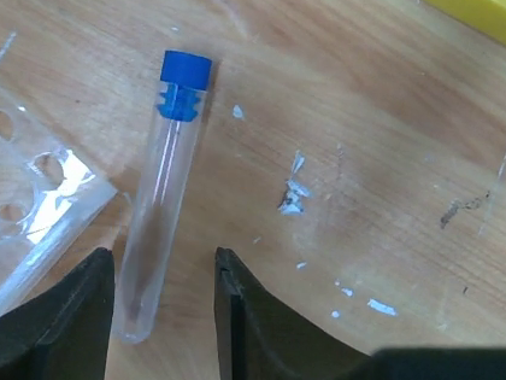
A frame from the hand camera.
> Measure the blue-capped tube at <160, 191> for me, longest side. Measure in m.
0.087 meters
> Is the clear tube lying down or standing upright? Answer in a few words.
Lying down on its side
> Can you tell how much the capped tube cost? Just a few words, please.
Can't tell from the photo
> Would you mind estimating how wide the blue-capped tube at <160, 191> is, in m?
0.013 meters
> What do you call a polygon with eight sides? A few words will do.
An octagon
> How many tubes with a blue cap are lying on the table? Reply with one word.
One
